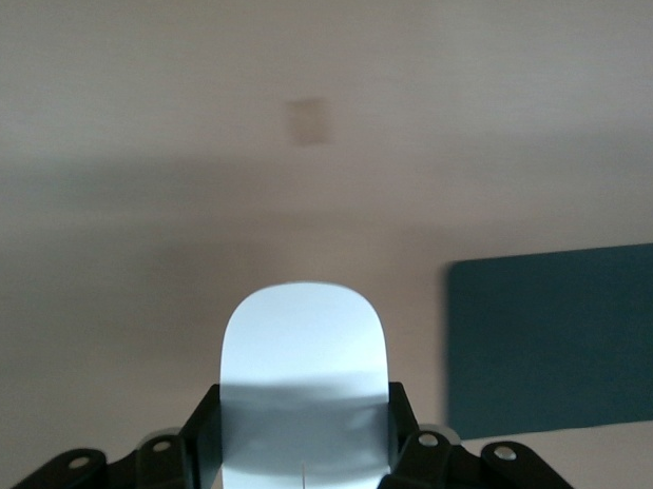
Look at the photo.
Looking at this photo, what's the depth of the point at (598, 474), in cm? 36.2
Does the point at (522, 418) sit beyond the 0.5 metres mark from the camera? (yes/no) no
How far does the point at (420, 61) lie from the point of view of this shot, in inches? 10.3
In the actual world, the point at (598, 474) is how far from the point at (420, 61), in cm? 38.9
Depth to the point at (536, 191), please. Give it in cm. 29.0
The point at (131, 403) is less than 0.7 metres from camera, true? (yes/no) yes
